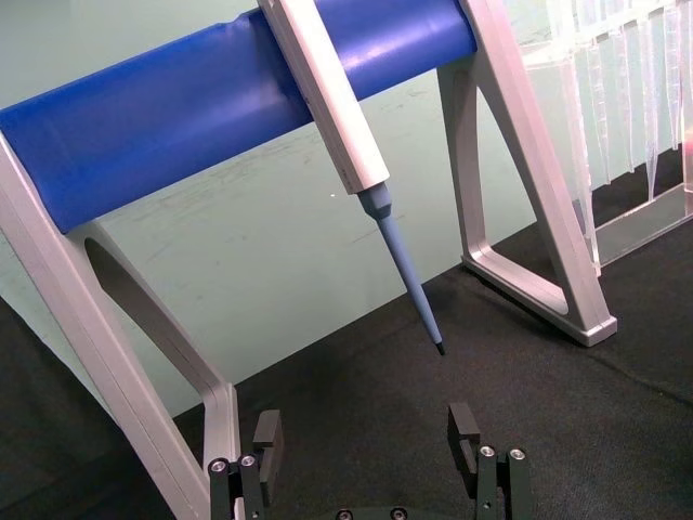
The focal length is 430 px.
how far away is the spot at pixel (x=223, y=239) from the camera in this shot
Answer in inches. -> 25.0 inches
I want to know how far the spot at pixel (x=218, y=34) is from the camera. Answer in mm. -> 229 millimeters
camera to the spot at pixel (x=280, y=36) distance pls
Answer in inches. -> 8.4 inches
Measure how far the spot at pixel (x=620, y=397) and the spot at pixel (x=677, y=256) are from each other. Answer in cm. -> 15.4 centimeters
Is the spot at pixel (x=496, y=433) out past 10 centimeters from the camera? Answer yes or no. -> yes
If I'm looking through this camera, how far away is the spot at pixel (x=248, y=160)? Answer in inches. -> 24.4 inches
